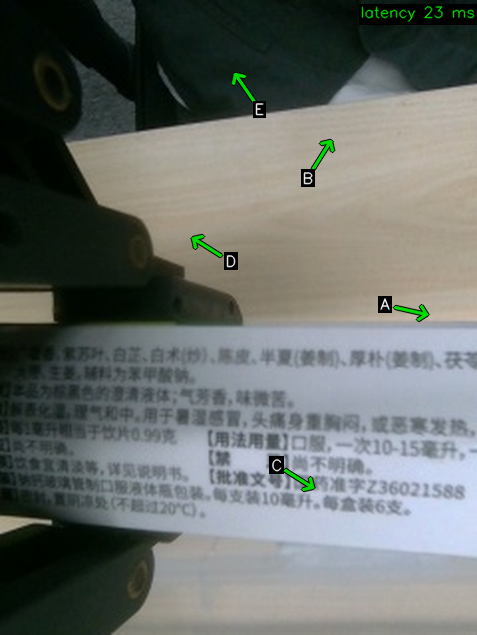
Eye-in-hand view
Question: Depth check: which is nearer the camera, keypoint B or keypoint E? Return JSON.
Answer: {"value": "keypoint B"}

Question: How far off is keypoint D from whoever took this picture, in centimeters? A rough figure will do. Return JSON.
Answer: {"value_cm": 26}

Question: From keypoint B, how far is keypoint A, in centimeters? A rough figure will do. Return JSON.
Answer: {"value_cm": 11}

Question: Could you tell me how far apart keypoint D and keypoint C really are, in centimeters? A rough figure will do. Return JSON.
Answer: {"value_cm": 22}

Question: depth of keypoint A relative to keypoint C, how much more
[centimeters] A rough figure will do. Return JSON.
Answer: {"value_cm": 18}

